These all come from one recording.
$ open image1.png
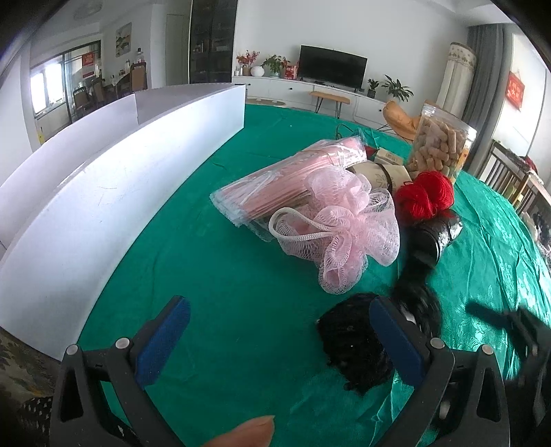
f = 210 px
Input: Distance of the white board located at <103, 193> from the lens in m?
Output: 0.129 m
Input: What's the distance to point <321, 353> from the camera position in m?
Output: 0.129 m
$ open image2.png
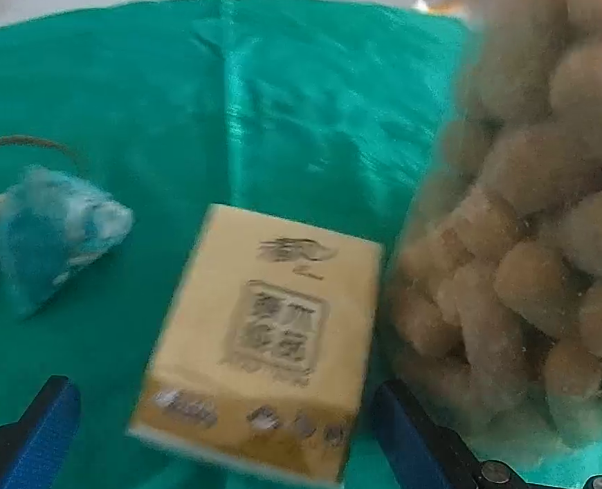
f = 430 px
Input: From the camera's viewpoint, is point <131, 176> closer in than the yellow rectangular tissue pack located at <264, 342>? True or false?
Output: false
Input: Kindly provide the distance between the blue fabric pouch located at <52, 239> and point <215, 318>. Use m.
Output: 0.062 m
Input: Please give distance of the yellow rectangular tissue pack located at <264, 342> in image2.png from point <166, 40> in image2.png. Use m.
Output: 0.203 m
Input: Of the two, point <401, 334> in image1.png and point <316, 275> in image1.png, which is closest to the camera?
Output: point <401, 334> in image1.png
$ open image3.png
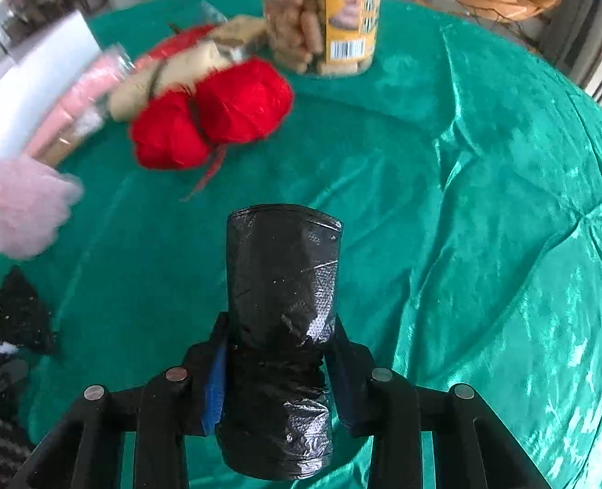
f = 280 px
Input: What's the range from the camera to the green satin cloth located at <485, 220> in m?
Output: 0.172 m
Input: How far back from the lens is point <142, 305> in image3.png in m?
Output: 0.157 m
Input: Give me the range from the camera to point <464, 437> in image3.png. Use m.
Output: 0.051 m
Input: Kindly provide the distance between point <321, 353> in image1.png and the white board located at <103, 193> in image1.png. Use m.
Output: 0.210 m
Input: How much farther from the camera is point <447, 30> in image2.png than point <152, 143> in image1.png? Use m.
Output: 0.106 m
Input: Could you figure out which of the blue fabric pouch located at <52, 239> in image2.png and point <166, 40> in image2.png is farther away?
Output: point <166, 40> in image2.png
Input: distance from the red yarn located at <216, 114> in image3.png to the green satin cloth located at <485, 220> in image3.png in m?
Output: 0.198 m
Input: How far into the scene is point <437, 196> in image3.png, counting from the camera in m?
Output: 0.179 m
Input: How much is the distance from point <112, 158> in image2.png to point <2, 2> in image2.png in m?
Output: 2.166 m
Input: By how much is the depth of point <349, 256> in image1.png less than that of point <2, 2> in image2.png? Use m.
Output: 1.313 m
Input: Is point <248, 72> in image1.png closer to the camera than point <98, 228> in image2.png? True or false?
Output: false
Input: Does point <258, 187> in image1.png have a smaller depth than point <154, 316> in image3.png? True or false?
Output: false
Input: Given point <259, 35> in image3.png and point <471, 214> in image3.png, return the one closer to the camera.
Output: point <471, 214> in image3.png
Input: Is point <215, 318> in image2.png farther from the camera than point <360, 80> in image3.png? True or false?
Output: false
